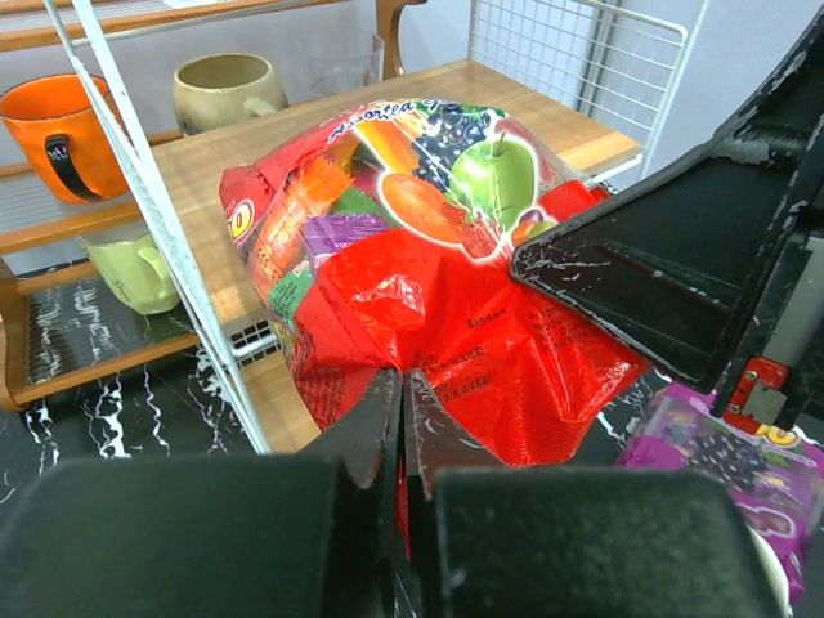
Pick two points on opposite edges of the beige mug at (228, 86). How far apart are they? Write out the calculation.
True span ≈ 9.2 cm
Edge pixels: (173, 102), (276, 73)
Span in the image = √((276 − 173)² + (102 − 73)²) = 107 px
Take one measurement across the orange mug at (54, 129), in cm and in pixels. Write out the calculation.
True span ≈ 11.5 cm
Edge pixels: (32, 81), (89, 201)
Span in the image = √((89 − 32)² + (201 − 81)²) = 133 px
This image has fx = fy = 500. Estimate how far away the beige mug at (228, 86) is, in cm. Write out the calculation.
Distance = focal length × true span / span in the image = 500 × 9.2 / 107 = 43.0 cm
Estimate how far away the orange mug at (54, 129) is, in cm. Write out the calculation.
Distance = focal length × true span / span in the image = 500 × 11.5 / 133 = 43.2 cm
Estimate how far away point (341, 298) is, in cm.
14.7
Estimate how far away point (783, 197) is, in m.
0.112
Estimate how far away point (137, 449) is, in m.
0.455
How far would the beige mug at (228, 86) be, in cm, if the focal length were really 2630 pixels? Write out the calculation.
Distance = focal length × true span / span in the image = 2630 × 9.2 / 107 = 226.1 cm
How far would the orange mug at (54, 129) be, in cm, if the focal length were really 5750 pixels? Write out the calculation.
Distance = focal length × true span / span in the image = 5750 × 11.5 / 133 = 497.2 cm
